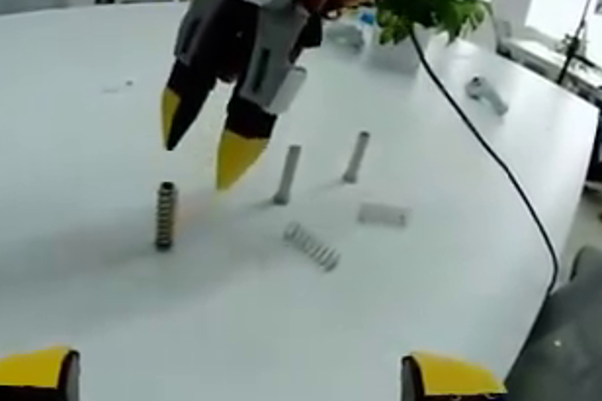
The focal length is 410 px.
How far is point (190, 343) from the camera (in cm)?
25.0
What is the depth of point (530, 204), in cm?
48.5
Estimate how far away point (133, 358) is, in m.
0.23
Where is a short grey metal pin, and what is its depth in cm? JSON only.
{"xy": [294, 149], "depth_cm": 37.2}
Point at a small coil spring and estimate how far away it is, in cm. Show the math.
Location: (300, 237)
Endpoints: (288, 229), (337, 265)
Size in the image = √((337 - 288)² + (265 - 229)²) = 61 px
Physical size ≈ 5.5 cm
Depth = focal length × physical size / size in the image = 410 × 5.5 / 61 = 37.0 cm
